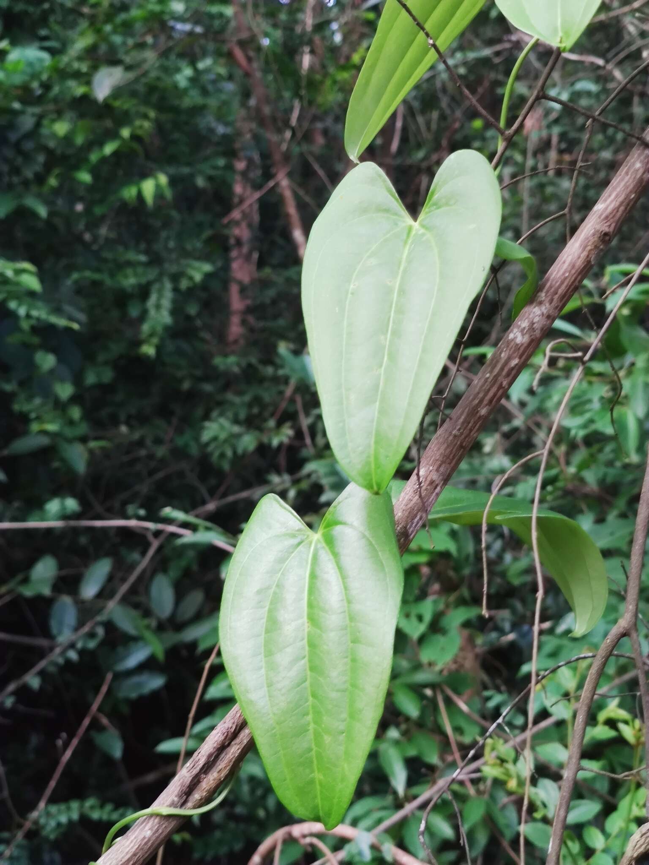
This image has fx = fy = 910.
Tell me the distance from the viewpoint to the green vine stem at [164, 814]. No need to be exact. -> 0.35 m
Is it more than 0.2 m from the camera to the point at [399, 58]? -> yep
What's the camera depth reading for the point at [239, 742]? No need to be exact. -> 0.35 m
